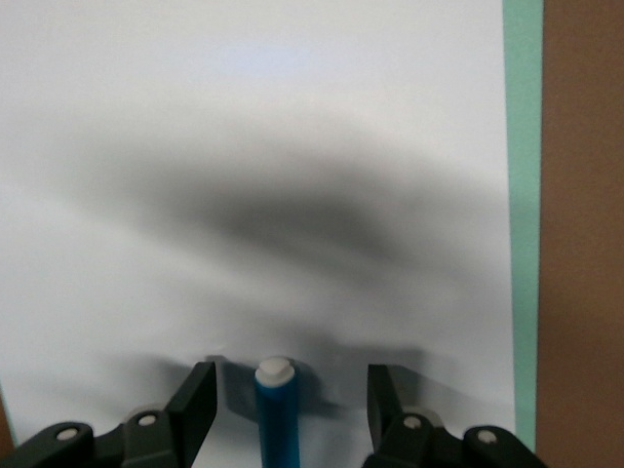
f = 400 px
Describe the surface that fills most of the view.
A plain white sheet or board
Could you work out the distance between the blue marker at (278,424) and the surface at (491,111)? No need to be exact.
My estimate is 140mm.
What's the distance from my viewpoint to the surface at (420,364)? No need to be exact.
Looks like 158mm.
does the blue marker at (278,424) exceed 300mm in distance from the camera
No
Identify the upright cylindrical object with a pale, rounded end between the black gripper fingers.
It looks like a blue marker.
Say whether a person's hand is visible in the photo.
No, there is no hand in view.
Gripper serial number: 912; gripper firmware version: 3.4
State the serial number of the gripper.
912
